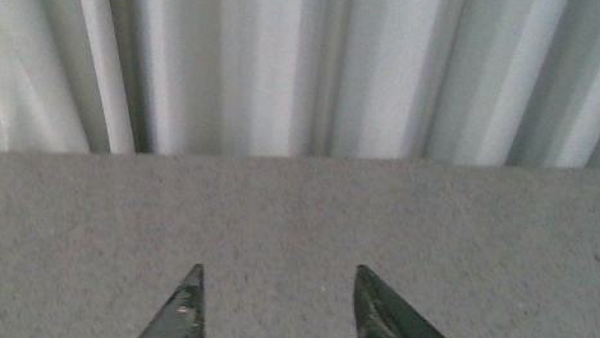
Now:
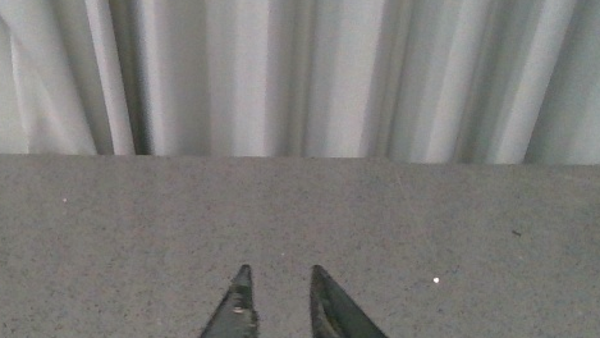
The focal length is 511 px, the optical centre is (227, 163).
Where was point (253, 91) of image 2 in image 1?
[278, 80]
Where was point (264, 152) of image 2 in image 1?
[287, 152]
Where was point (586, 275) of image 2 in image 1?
out of view
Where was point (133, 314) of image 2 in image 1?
out of view
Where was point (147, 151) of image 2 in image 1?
[150, 148]
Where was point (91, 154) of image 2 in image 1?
[83, 152]
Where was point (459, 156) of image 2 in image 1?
[513, 158]
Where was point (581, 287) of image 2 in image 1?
out of view
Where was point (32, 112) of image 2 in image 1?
[12, 102]
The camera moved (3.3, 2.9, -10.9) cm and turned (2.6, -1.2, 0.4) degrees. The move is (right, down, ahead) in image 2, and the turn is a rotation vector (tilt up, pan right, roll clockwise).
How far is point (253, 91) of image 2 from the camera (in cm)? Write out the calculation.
In image 1: (278, 80)
Lens distortion: small
With the camera's turn undone = (278, 80) rotated by (-2.6, 1.2, -0.4) degrees = (288, 103)
Shift in x = 288 − 253 = 35 px
Pixels from centre = 288 − 227 = 61 px
Depth = (focal length × move right − pixels from centre × move ahead) ÷ shift = (511 × 3.3 − 61 × (-10.9)) ÷ 35 = (1686.3 − (-664.9)) ÷ 35 = 2351.2 ÷ 35 = 67.2 cm
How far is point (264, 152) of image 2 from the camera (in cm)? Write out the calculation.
In image 1: (287, 152)
Lens distortion: small
With the camera's turn undone = (287, 152) rotated by (-2.6, 1.2, -0.4) degrees = (298, 175)
Shift in x = 298 − 264 = 34 px
Pixels from centre = 298 − 227 = 71 px
Depth = (focal length × move right − pixels from centre × move ahead) ÷ shift = (511 × 3.3 − 71 × (-10.9)) ÷ 34 = (1686.3 − (-773.9)) ÷ 34 = 2460.2 ÷ 34 = 72.4 cm
